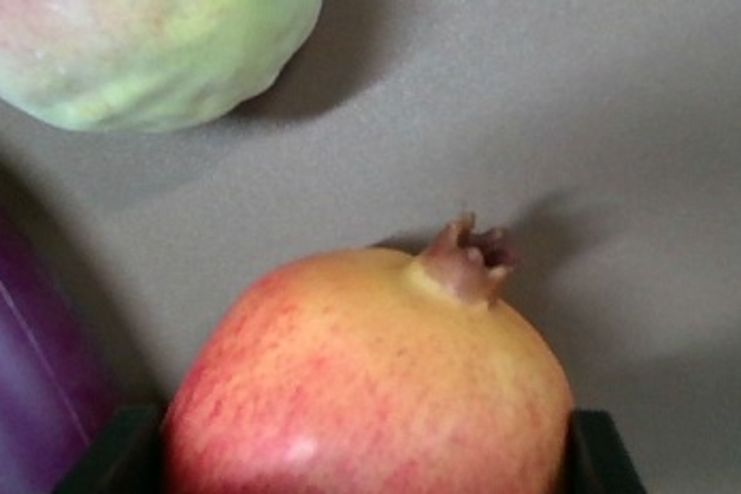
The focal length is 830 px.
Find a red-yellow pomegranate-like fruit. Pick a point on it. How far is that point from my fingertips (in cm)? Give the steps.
Where the fingertips would meet: pixel (370, 439), depth ≈ 16.4 cm
Red-yellow pomegranate-like fruit: pixel (365, 429), depth ≈ 12.8 cm
Ahead = object depth − fingertip depth = 12.8 − 16.4 = -3.6 cm
Right of the fingertips ≈ 0.1 cm
Down from the fingertips ≈ -1.5 cm
Total distance = √(ahead² + right² + down²) = √((-3.6)² + 0.1² + (-1.5)²) = 3.9 cm
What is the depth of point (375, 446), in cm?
12.7
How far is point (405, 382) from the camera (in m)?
0.133
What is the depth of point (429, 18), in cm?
18.6
